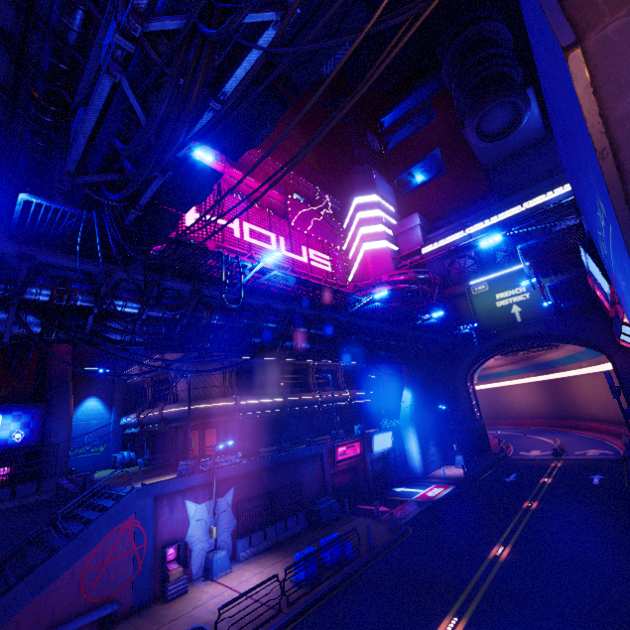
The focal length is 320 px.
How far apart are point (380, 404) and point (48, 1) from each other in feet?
128

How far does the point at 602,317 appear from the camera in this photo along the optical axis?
27408 mm

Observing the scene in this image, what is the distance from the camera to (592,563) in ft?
42.5

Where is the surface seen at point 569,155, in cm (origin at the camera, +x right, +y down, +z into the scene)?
(563, -353, 700)

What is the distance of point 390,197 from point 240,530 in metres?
46.7

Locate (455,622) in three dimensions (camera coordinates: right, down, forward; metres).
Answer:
(4.67, 10.19, 10.54)

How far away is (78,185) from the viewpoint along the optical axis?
9.88 metres

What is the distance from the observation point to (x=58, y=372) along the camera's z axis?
25.1 meters

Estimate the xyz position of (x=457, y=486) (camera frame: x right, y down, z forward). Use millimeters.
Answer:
(11747, 14119, 26135)

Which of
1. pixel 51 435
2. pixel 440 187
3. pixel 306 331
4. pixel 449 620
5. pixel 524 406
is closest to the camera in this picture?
pixel 449 620

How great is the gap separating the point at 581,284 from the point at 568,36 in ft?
68.4

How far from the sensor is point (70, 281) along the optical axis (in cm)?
1070

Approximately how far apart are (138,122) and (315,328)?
12.7 m

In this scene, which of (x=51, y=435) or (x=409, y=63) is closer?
(x=51, y=435)

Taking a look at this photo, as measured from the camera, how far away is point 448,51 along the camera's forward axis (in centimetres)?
3743

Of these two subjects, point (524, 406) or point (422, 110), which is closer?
point (422, 110)

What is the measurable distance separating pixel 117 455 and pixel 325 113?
198ft

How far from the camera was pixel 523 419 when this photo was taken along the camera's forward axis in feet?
193

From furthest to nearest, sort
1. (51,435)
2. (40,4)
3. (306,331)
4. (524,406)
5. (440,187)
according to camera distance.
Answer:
(524,406) > (440,187) > (51,435) > (306,331) > (40,4)

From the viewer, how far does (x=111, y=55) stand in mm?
6129

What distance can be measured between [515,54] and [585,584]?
49.1m

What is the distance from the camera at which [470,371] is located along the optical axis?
3665 centimetres

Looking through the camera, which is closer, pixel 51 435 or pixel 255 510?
pixel 255 510
